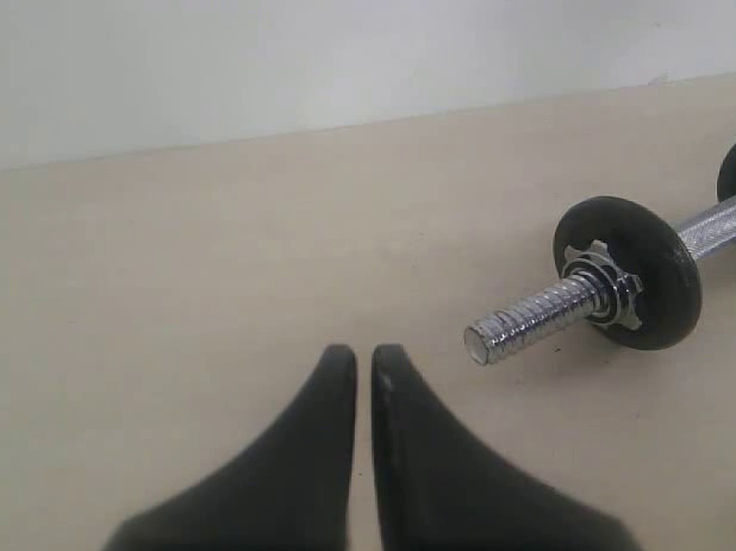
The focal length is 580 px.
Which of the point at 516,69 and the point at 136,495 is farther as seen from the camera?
the point at 516,69

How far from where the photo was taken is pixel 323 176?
552 mm

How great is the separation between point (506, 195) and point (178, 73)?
356 millimetres

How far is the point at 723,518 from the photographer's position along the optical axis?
0.838 ft

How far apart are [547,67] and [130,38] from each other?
1.398 feet

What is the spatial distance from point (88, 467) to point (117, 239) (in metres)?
0.236

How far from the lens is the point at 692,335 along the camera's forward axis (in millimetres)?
338

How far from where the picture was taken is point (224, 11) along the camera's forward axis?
22.14 inches

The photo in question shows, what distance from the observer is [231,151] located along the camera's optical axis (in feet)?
2.041

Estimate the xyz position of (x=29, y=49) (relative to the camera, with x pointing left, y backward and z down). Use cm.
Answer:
(32.9, -56.6, -22.0)

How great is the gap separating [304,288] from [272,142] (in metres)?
0.270

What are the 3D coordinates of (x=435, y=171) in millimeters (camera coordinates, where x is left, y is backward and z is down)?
(-62, -534, -95)

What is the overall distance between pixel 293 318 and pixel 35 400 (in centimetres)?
16.1

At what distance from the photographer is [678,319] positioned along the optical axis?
0.937ft

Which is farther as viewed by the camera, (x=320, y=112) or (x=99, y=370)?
(x=320, y=112)

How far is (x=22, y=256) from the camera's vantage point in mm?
497

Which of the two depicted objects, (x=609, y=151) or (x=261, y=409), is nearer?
(x=261, y=409)

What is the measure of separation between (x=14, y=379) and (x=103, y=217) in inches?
7.74

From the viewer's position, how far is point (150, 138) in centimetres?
63.5

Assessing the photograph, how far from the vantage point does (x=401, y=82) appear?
0.620 meters

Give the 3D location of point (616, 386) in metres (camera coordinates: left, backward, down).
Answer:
(-0.132, -0.316, 0.059)
